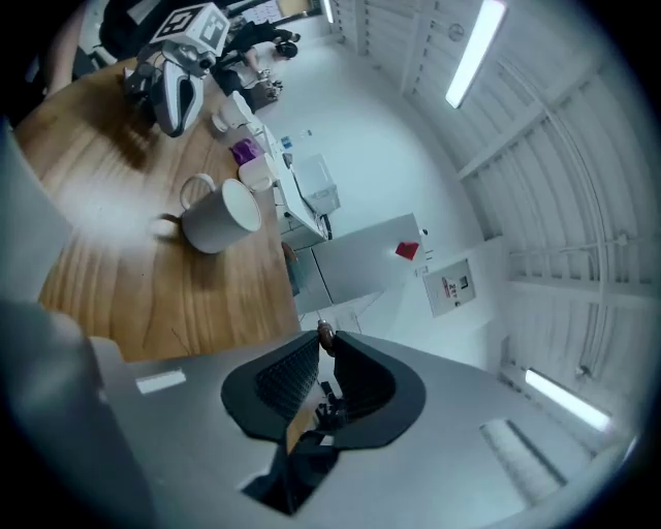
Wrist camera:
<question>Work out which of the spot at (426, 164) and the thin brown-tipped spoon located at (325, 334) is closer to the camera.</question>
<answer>thin brown-tipped spoon located at (325, 334)</answer>
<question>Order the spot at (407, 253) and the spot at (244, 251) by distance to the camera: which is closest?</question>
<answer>spot at (244, 251)</answer>
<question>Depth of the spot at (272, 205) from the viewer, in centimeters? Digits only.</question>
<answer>54.5</answer>
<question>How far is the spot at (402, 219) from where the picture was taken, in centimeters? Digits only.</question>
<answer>103.0</answer>
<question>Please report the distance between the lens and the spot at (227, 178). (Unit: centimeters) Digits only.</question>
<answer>31.4</answer>
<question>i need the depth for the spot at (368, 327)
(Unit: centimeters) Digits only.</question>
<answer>139.1</answer>
